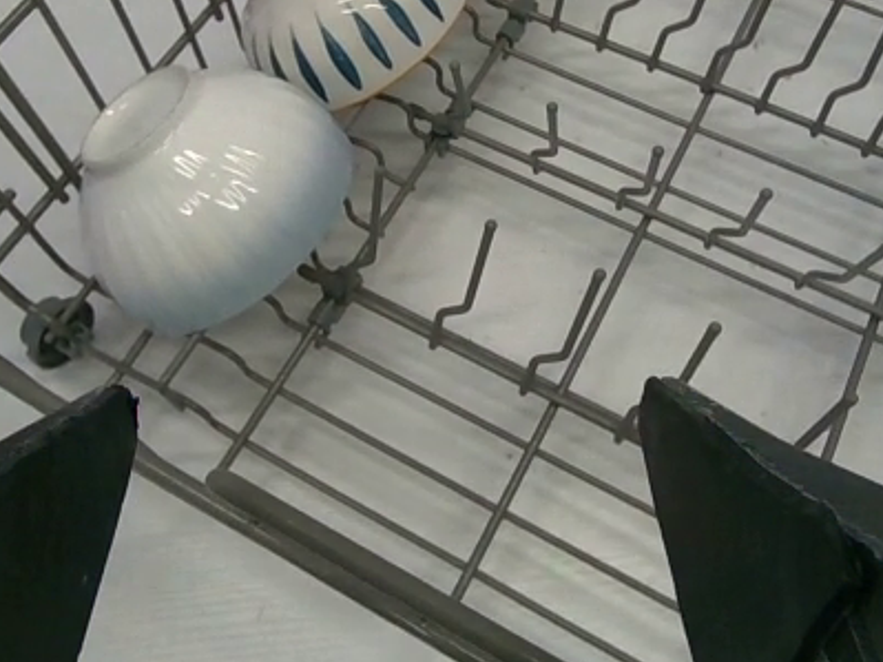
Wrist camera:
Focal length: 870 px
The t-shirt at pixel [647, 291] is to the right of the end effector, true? This photo doesn't show any t-shirt.
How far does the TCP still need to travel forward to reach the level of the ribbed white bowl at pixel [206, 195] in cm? Moving straight along its axis, the tool tip reaches the level of the ribbed white bowl at pixel [206, 195] after 13.7 centimetres.
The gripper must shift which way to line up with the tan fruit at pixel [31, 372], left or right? I can't spot any tan fruit.
